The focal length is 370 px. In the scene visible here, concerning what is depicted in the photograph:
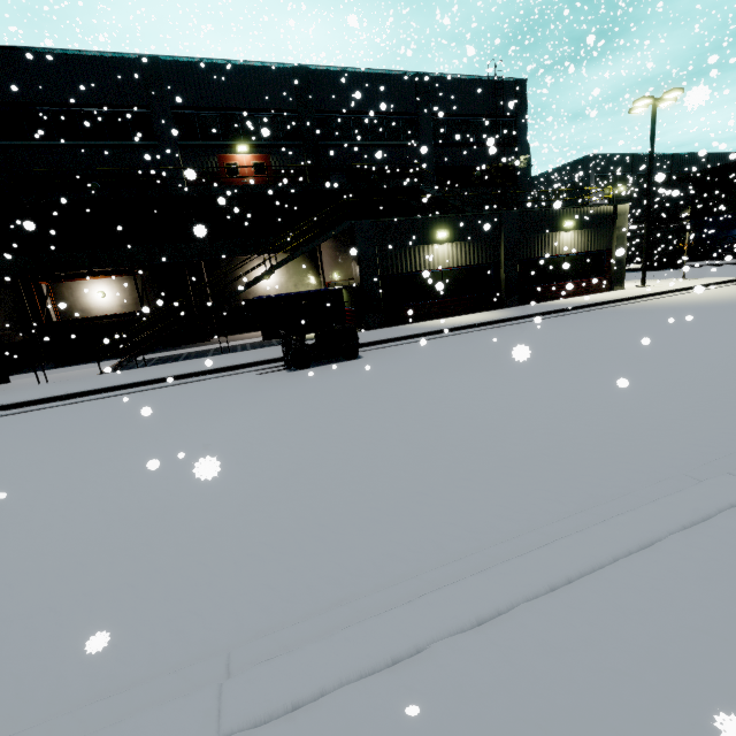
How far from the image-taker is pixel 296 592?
332 cm

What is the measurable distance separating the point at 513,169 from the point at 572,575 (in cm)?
3139

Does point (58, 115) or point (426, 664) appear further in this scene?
point (58, 115)

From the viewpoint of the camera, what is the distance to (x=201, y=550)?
4.03 meters

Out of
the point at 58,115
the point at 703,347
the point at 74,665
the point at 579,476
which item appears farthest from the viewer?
the point at 58,115

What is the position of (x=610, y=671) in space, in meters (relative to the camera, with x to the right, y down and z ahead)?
(1.43, 1.79, 2.17)

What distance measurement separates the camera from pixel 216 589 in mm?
3457

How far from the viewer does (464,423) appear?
6477 millimetres

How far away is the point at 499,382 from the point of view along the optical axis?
852 cm

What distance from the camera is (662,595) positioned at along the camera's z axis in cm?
261

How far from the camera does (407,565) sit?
3.47m

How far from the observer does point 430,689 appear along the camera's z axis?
2182mm

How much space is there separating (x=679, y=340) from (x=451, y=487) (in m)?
9.76

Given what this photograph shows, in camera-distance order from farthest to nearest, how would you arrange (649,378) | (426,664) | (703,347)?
1. (703,347)
2. (649,378)
3. (426,664)

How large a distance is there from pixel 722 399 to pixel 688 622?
564cm

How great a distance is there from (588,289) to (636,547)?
22759 mm

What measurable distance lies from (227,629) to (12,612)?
226cm

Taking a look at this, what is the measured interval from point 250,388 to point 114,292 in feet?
51.9

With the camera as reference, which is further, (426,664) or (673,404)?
(673,404)

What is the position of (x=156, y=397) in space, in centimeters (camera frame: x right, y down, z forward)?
(-616, 86, 1074)

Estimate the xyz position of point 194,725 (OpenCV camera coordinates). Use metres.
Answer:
(-1.00, 2.06, 2.12)

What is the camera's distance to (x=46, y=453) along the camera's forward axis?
7375 millimetres

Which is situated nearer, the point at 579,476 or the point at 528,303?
the point at 579,476
